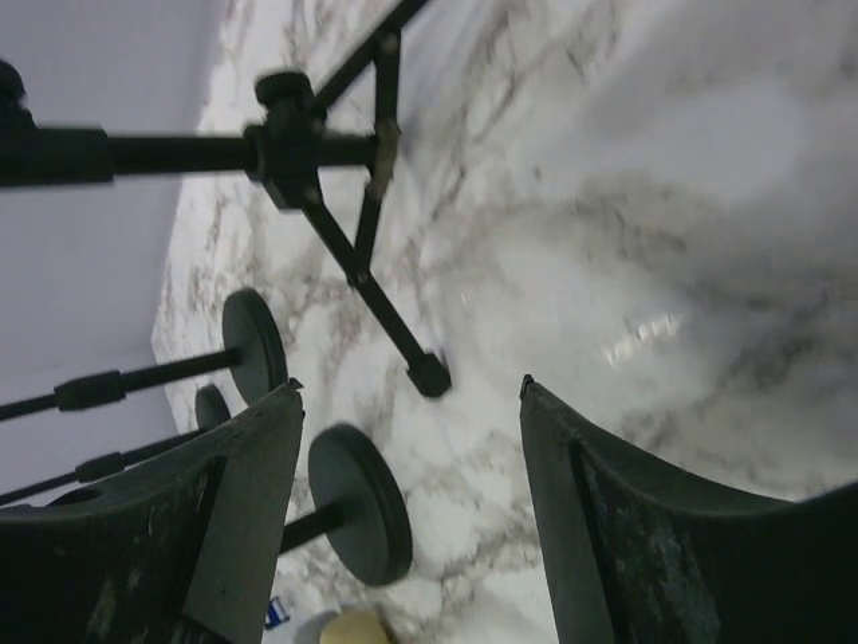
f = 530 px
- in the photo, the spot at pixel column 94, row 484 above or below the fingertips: below
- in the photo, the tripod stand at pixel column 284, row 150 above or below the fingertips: above
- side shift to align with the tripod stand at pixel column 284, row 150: 4.8 cm to the left
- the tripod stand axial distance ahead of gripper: 9.4 cm
